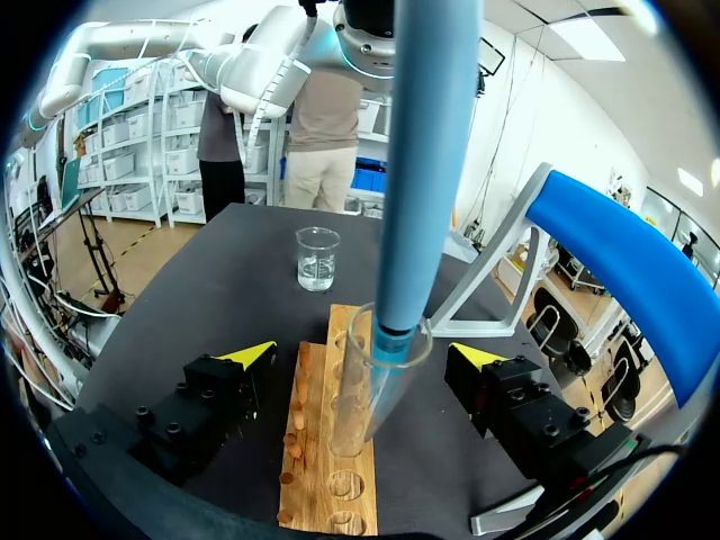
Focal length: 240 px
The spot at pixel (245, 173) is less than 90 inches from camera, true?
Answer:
yes
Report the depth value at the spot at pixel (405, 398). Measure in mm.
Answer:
about 236 millimetres
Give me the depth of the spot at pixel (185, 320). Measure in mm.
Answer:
about 257 millimetres
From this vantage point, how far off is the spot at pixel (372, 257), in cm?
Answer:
about 48.4 centimetres
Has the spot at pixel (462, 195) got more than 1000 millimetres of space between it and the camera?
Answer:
yes
